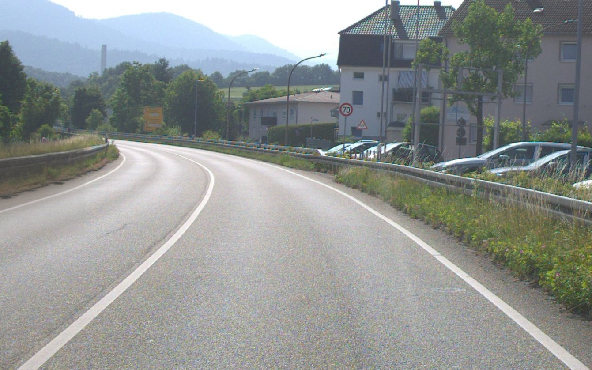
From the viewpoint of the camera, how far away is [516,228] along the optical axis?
62.1ft

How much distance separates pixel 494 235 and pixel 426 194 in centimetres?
1174

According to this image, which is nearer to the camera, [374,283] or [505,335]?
[505,335]

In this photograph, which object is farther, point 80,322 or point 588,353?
point 80,322

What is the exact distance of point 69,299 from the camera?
1418cm

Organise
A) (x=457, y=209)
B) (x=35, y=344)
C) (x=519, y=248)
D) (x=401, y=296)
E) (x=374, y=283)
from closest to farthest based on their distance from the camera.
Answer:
(x=35, y=344), (x=401, y=296), (x=374, y=283), (x=519, y=248), (x=457, y=209)

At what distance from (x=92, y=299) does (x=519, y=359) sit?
4.84 m

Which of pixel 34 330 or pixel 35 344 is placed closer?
pixel 35 344

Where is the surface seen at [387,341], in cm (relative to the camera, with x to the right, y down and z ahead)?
(69, 116, 1132)

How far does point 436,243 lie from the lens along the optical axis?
70.5ft

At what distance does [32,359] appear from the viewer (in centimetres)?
1024

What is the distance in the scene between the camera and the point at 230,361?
10.3 metres

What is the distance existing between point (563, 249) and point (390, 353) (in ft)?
15.4

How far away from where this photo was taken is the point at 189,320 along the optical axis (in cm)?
1249

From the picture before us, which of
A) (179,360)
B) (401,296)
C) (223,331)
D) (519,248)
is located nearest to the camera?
(179,360)

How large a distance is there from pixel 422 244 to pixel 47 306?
8746 millimetres

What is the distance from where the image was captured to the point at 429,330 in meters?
12.1

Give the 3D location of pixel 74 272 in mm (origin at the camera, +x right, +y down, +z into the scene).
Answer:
(-2436, 950, 16739)

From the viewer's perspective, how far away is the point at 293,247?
67.8 feet

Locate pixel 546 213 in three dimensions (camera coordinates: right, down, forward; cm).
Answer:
(291, 33, 1750)

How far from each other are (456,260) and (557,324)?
6.30 meters

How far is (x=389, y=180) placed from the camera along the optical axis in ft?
128

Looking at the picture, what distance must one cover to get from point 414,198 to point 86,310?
1876 cm
